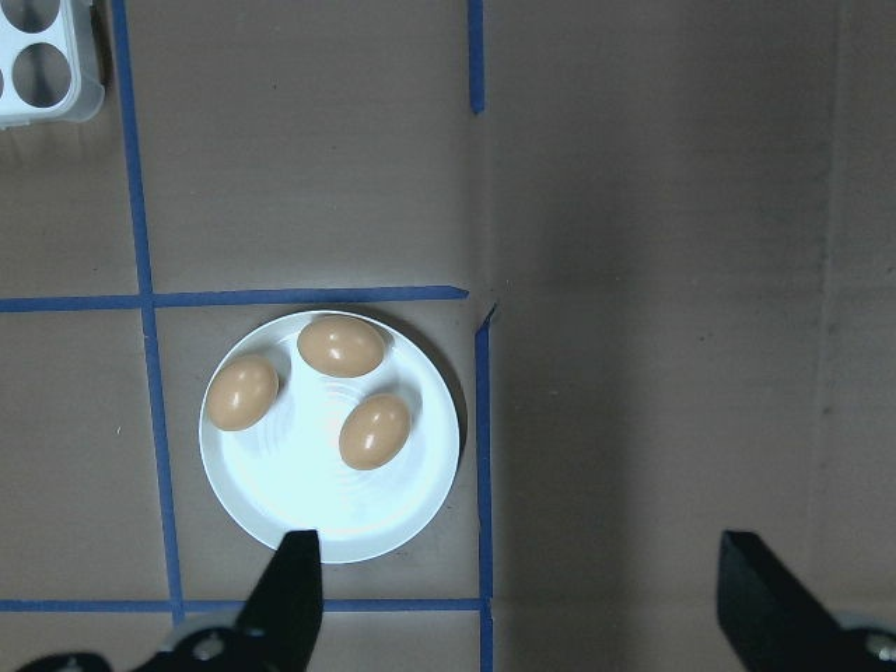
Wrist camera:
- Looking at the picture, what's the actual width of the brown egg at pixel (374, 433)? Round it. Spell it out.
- Six centimetres.
